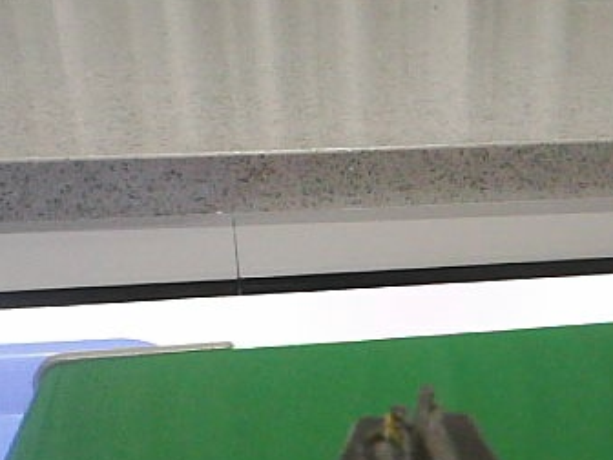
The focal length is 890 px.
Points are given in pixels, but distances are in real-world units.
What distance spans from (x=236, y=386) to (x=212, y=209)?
0.218 m

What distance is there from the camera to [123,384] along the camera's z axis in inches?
14.27

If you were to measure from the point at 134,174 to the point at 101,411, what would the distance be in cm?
22.7

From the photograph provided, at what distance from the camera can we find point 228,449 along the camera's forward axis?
1.051 feet

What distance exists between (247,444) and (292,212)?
10.12 inches

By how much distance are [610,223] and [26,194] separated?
365mm

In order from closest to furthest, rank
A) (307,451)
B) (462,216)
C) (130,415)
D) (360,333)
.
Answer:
(307,451) < (130,415) < (360,333) < (462,216)

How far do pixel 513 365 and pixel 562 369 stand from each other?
2.0 cm

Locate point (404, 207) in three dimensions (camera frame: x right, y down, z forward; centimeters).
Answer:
(6.2, -1.5, 56.3)

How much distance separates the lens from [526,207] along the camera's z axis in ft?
1.867

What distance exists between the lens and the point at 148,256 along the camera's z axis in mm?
579

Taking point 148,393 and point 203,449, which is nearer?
point 203,449

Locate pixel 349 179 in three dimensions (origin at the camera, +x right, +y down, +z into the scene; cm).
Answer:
(2.6, -3.1, 55.1)

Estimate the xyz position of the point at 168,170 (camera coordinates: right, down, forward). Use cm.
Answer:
(-8.1, -3.5, 54.7)

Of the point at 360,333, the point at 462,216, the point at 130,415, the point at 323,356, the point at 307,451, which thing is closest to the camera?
the point at 307,451

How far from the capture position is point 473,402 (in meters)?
0.334

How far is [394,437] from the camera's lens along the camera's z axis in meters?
0.113

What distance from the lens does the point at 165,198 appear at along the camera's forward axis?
21.86 inches

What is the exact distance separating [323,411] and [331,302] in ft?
0.757

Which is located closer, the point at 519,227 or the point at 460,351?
the point at 460,351

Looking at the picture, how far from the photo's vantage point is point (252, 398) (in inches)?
13.69

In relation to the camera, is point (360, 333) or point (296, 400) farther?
point (360, 333)

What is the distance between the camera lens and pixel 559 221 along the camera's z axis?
1.886 ft
